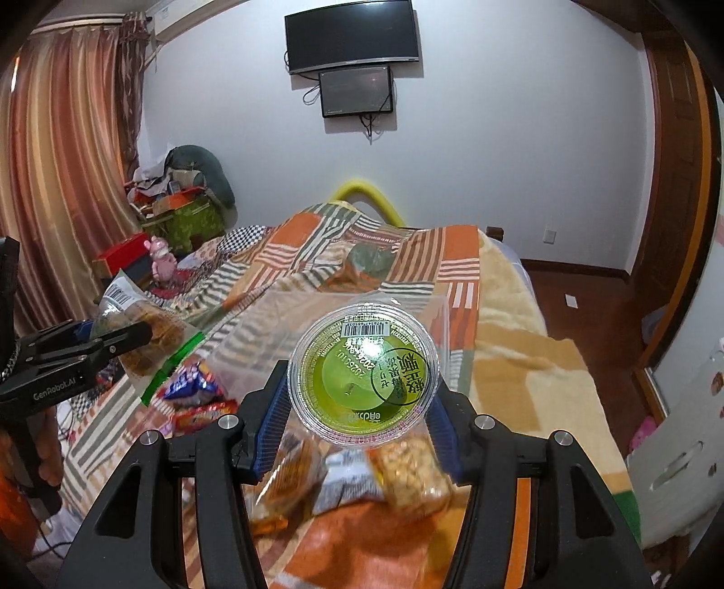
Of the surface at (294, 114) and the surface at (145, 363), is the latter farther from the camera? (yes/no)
no
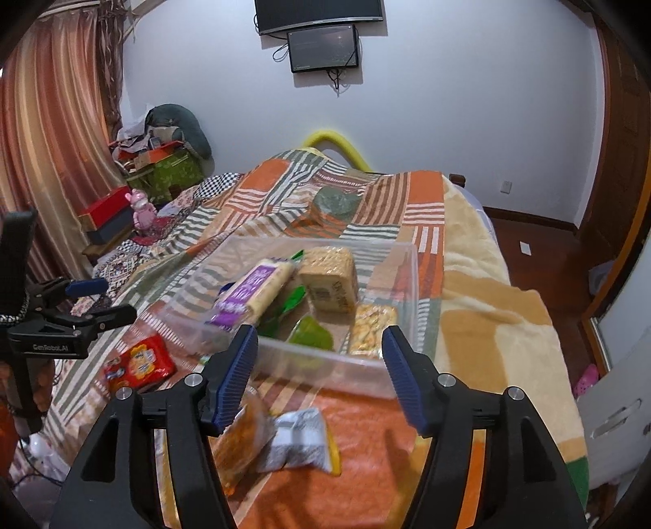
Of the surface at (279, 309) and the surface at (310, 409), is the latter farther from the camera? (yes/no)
no
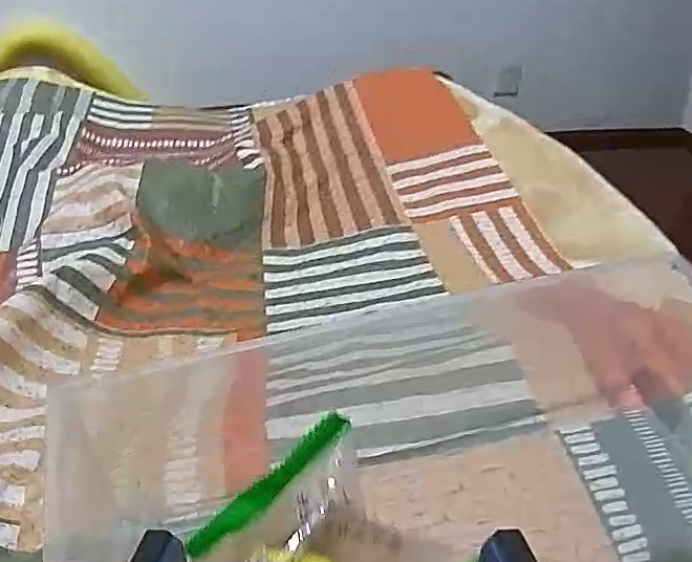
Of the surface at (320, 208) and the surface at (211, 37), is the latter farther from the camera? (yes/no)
yes
